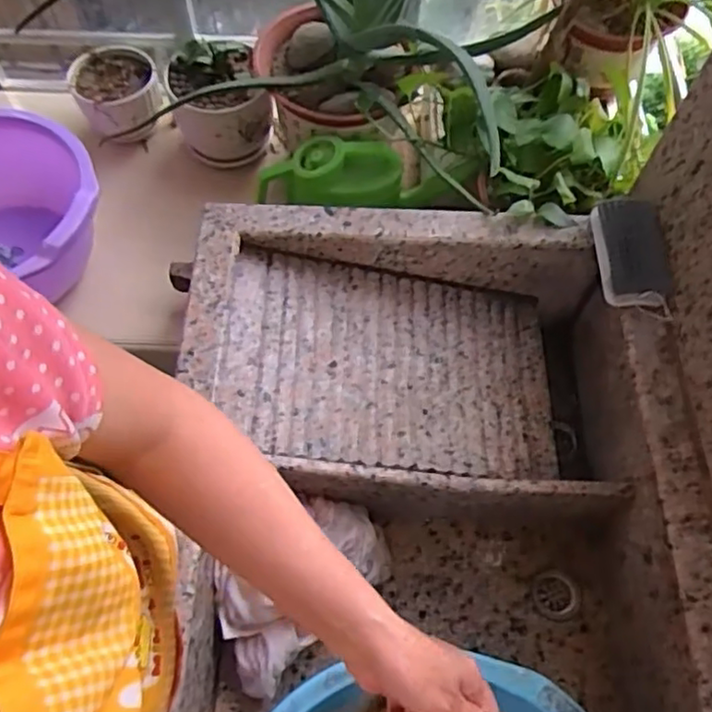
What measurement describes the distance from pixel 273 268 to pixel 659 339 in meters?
0.452

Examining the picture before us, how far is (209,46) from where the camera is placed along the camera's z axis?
103.0 centimetres

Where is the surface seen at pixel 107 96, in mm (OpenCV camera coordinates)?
(-415, -433, 1078)

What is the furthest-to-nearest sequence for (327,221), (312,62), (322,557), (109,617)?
1. (312,62)
2. (327,221)
3. (322,557)
4. (109,617)

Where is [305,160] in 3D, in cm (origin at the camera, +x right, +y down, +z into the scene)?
(-7.2, -27.9, 92.3)

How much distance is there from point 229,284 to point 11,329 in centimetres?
45.8

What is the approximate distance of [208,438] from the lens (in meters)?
0.409

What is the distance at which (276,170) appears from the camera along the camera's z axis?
93.9 centimetres

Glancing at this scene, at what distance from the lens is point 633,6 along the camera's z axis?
2.934 ft

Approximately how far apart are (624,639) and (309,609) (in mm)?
503

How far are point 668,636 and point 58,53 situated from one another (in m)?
1.265

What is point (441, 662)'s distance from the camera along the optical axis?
1.410ft

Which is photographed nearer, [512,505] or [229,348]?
[229,348]

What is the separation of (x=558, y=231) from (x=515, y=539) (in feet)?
1.281

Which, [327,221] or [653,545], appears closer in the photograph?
[653,545]

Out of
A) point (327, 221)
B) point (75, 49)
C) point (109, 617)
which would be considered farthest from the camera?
point (75, 49)

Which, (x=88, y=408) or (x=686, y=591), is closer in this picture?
(x=88, y=408)

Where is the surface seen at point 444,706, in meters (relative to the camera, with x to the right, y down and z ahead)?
(0.059, 0.233, 0.430)

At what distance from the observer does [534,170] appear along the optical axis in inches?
34.59

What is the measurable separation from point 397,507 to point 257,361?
10.53 inches

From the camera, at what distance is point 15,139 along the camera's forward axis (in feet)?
3.220

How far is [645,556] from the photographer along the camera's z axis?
0.711 m

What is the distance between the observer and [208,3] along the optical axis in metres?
1.062
